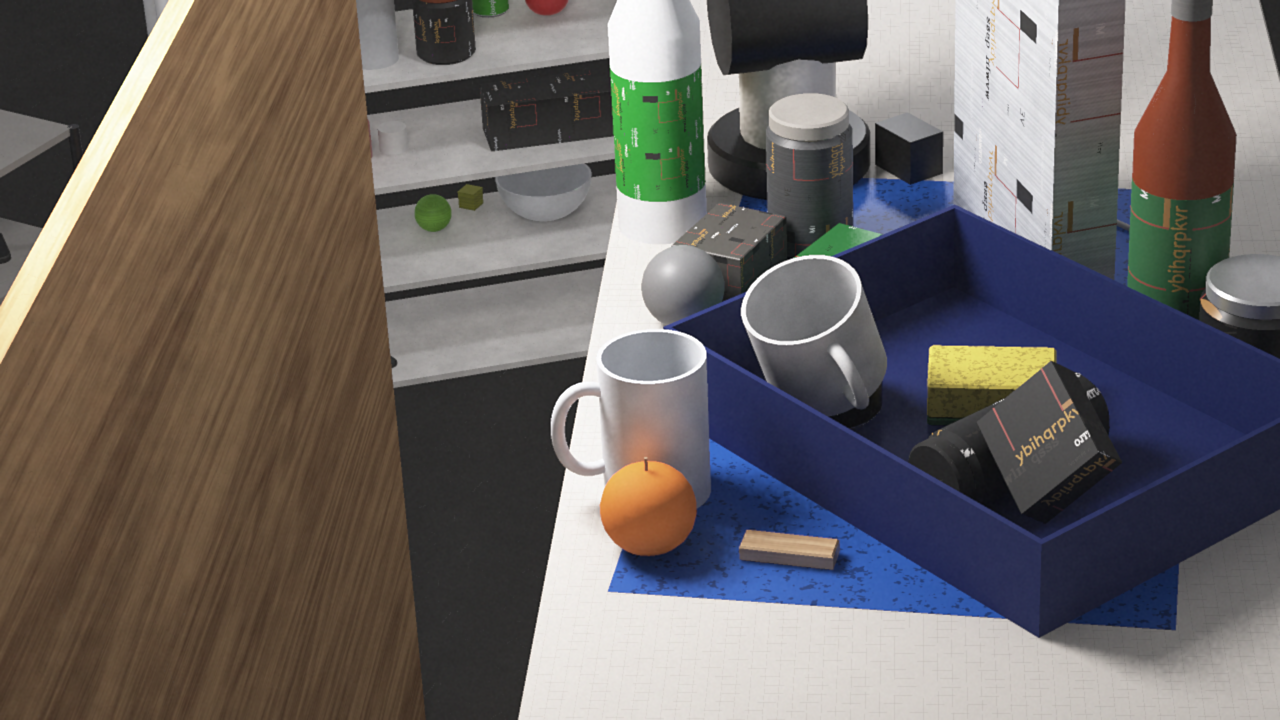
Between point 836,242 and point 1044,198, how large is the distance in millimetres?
182

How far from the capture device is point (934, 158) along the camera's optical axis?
260.2cm

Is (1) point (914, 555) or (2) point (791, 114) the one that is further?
(2) point (791, 114)

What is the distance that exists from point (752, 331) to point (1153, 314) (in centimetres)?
31.5

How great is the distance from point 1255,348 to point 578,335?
2214 millimetres

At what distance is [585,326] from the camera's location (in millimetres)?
4344

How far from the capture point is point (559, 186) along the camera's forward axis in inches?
171.79

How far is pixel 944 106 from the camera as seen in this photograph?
2737mm

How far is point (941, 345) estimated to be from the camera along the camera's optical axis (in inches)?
92.28

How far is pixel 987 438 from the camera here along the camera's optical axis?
2.083 m

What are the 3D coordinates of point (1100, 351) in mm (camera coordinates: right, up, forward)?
(356, 7, 2308)

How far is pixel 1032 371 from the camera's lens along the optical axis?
7.323ft

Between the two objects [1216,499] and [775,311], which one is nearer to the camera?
[1216,499]

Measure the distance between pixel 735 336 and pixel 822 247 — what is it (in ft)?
0.557

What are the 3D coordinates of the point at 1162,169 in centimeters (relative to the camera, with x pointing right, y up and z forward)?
(38.8, 14.1, 221.5)

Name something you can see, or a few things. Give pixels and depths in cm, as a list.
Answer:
- ball (681, 283): 234.9 cm
- block (909, 148): 258.2 cm

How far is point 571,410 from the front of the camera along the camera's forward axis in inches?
163.57
